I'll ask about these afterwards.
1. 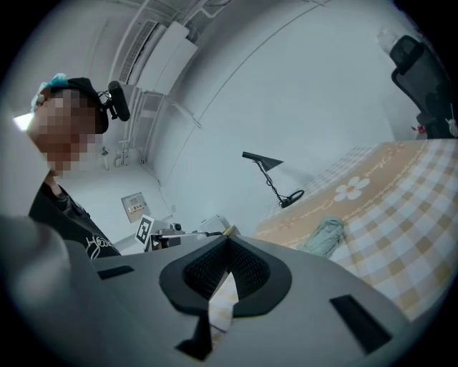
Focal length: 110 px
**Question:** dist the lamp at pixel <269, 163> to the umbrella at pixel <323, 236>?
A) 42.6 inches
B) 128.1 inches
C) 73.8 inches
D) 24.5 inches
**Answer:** D

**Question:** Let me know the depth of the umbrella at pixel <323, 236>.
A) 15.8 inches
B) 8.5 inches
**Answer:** B

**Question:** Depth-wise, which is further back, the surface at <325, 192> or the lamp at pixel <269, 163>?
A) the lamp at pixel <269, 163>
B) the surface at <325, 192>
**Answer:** A

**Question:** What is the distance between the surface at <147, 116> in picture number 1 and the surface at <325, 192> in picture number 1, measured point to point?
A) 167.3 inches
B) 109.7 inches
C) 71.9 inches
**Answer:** B

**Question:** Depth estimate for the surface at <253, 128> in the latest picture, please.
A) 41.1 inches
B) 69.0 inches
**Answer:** A

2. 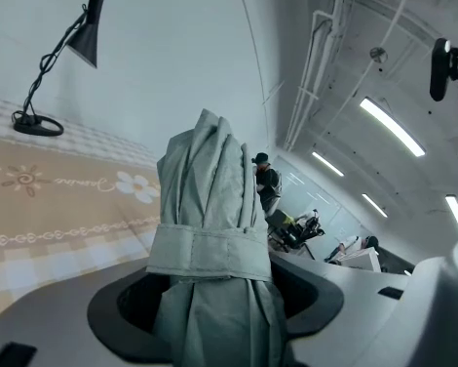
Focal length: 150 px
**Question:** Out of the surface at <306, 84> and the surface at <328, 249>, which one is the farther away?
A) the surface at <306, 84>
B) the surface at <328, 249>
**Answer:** B

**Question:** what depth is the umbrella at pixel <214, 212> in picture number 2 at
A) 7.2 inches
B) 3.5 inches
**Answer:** B

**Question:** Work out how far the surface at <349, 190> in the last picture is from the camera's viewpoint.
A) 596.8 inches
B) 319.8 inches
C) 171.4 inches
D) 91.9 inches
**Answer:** C

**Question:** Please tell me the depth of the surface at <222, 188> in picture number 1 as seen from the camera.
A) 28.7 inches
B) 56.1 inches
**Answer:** B

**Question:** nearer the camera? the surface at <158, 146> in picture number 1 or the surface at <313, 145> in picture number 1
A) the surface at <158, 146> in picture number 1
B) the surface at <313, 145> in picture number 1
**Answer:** B

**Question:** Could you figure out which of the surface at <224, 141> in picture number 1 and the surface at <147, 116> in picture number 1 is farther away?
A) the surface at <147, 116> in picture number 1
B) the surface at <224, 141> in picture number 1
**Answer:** A

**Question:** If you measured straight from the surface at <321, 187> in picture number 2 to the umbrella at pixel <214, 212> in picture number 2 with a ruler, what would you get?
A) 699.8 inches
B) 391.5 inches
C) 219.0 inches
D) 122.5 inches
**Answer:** C

